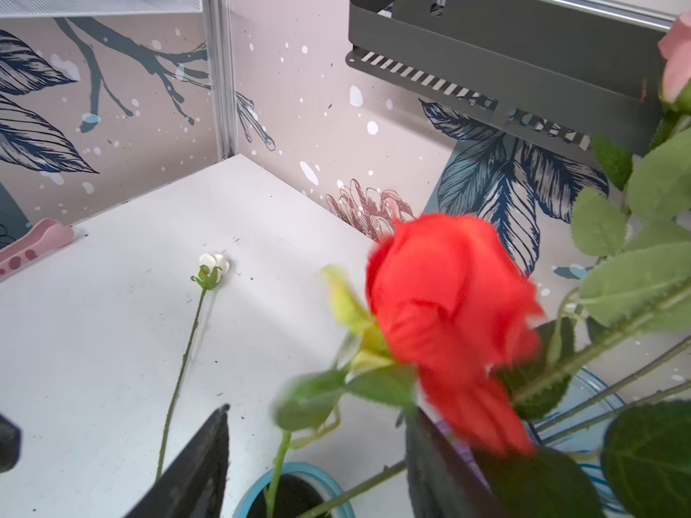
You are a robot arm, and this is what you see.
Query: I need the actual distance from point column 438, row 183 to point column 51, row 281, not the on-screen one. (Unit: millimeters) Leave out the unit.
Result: 674
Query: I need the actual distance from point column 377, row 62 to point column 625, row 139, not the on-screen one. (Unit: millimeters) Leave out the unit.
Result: 245
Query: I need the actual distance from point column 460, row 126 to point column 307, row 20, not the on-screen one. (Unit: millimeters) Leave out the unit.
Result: 330
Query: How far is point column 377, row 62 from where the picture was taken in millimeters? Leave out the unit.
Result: 346
